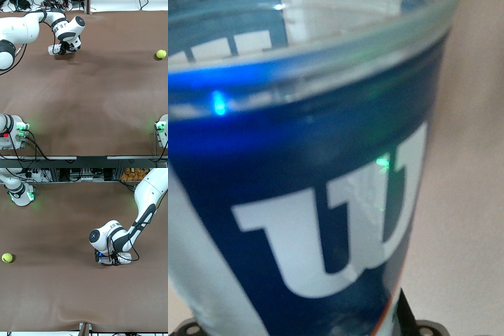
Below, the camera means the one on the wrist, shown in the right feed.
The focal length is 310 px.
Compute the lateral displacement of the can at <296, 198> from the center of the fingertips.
0.005m to the left.

